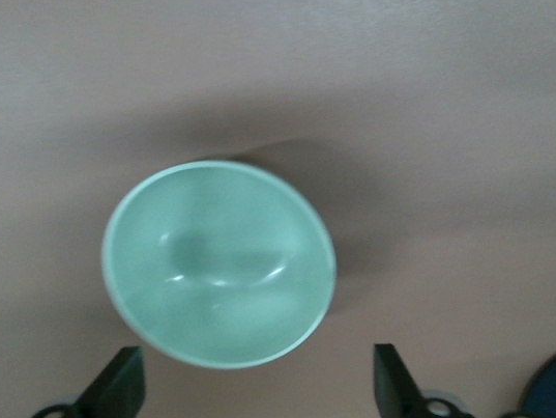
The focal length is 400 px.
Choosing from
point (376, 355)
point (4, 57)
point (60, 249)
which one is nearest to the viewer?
point (376, 355)

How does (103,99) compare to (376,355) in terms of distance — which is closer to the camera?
(376,355)

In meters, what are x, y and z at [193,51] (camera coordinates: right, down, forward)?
(-0.051, -0.094, 0.239)

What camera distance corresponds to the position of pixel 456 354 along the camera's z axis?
0.997 feet

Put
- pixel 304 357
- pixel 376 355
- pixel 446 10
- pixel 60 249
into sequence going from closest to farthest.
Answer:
pixel 376 355, pixel 446 10, pixel 60 249, pixel 304 357

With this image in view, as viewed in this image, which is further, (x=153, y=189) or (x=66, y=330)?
(x=66, y=330)

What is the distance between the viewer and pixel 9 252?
29.5 centimetres

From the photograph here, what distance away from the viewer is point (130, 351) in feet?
0.473

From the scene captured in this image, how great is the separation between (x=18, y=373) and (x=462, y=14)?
1.379 feet

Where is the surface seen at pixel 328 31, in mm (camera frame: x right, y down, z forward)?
(29, -103, 230)

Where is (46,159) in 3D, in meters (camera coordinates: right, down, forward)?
(-0.155, -0.033, 0.268)

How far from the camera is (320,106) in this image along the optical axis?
0.246m

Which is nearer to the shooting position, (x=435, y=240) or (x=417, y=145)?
(x=417, y=145)

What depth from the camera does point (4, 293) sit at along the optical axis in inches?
12.12

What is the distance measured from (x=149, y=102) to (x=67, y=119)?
0.056 m

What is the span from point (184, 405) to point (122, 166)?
20.7 cm

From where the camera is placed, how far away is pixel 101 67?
0.805 ft

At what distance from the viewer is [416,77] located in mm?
236

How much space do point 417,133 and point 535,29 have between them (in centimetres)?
8.5

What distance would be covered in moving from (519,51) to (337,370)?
255mm

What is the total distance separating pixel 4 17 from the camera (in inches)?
9.38

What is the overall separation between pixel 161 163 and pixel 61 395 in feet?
0.753

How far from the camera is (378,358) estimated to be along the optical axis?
0.139 m
